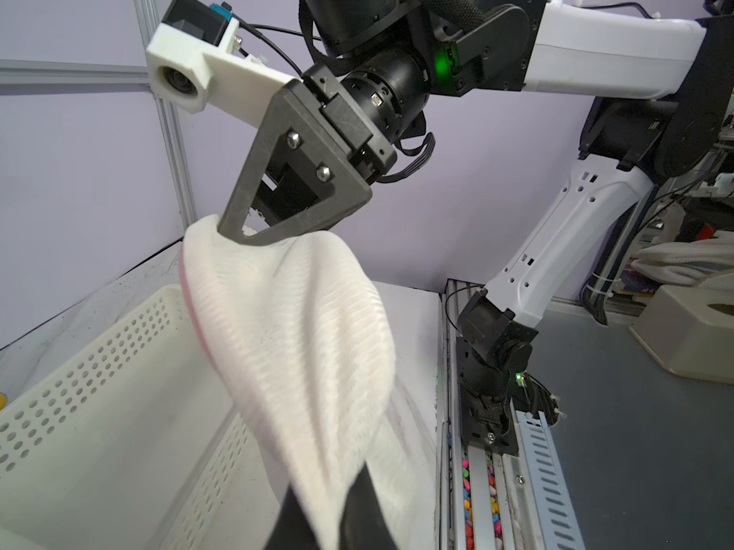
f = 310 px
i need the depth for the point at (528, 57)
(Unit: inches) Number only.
9.4
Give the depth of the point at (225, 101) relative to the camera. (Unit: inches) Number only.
7.4
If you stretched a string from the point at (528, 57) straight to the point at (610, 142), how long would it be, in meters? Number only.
0.167
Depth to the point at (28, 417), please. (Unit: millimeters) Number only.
321
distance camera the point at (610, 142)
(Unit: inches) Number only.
13.5
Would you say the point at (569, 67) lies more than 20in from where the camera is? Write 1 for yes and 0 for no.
0
